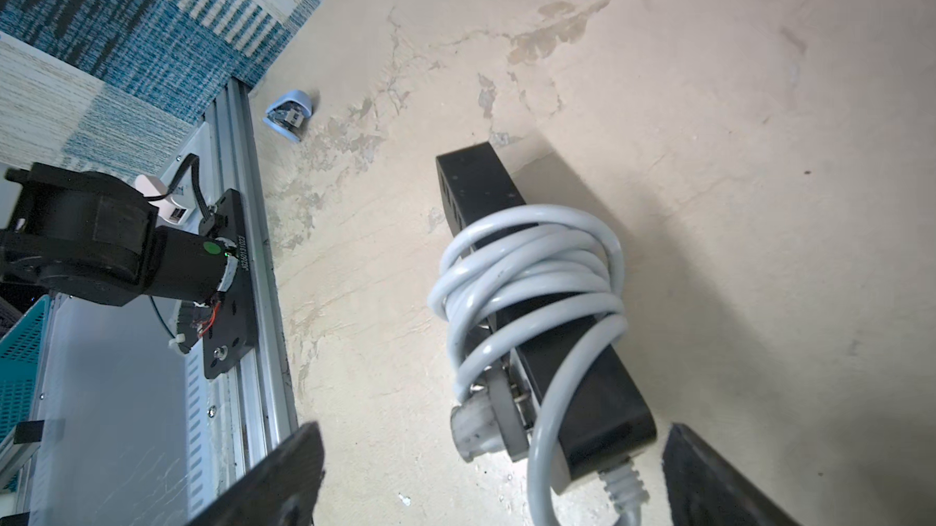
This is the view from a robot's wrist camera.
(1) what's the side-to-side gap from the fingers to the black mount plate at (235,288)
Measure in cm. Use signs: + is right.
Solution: -26.3
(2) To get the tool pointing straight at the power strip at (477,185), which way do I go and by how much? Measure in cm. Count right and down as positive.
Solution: [-1.0, -3.7]
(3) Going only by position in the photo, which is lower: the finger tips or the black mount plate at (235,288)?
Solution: The finger tips
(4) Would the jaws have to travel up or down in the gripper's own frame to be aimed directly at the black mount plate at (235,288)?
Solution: down
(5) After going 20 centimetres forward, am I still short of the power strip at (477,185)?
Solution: Nope
